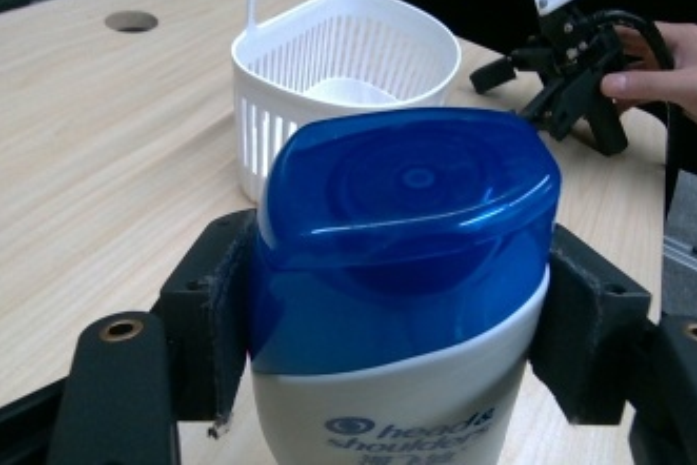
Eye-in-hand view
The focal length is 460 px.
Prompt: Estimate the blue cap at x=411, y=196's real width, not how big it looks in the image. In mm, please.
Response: My estimate is 48 mm.

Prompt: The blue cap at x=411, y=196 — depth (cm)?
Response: Estimated at 7.1 cm.

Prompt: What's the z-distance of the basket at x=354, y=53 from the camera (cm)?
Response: Its depth is about 35.4 cm.

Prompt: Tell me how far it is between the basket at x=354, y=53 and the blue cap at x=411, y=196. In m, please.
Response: Straight line: 0.308 m.

